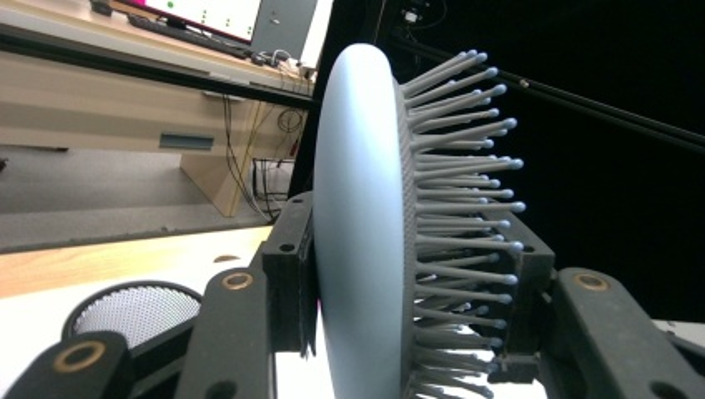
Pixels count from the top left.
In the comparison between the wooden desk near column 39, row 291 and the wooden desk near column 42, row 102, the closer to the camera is the wooden desk near column 39, row 291.
